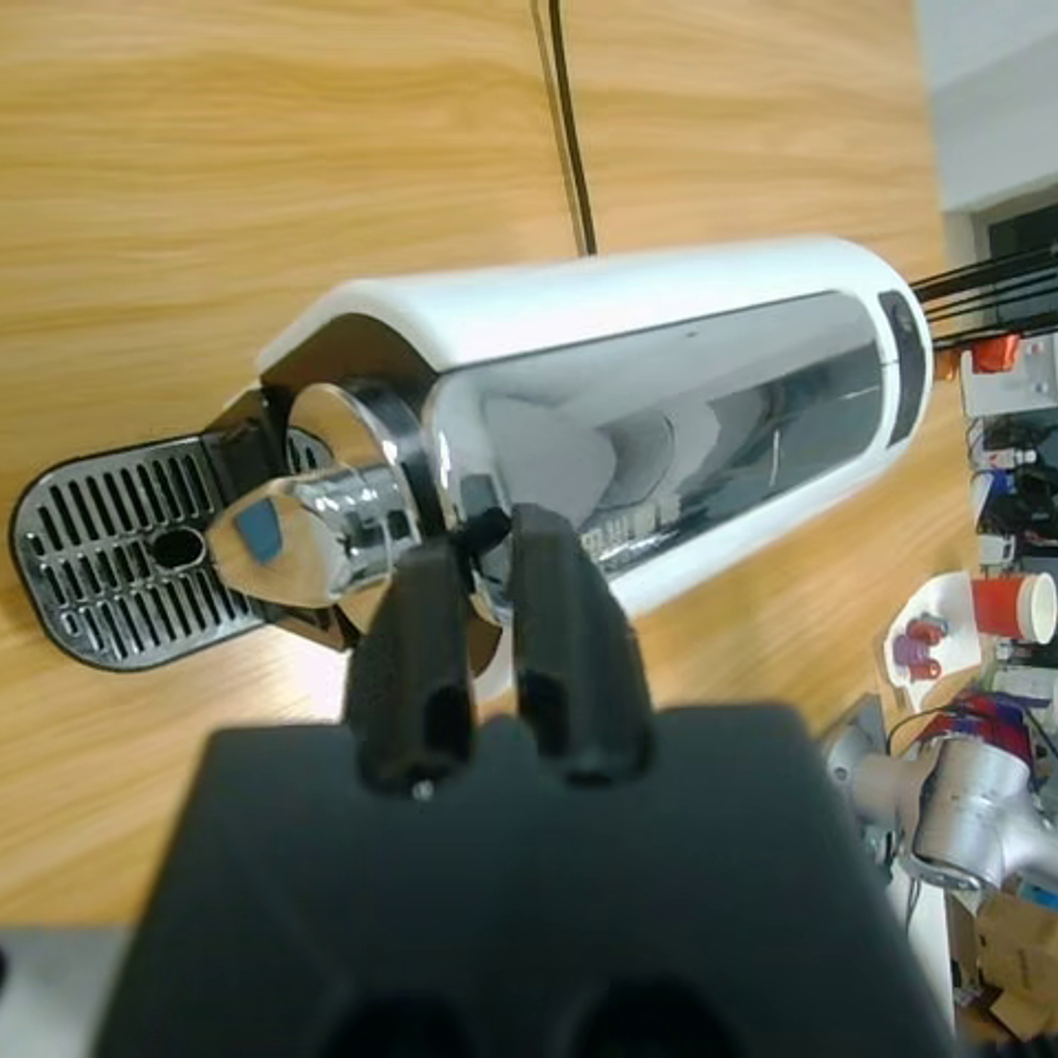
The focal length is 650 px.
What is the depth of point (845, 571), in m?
0.641
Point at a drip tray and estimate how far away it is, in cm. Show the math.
Location: (111, 560)
Endpoints: (96, 455), (162, 663)
Size in pixels = sqrt((162 - 96)^2 + (663 - 455)^2) = 218 px
Physical size ≈ 8.3 cm
Distance from the camera = focal length * physical size / size in pixels = 650 * 8.3 / 218 = 24.7 cm
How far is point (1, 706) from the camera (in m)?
0.249
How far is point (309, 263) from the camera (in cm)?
31.2
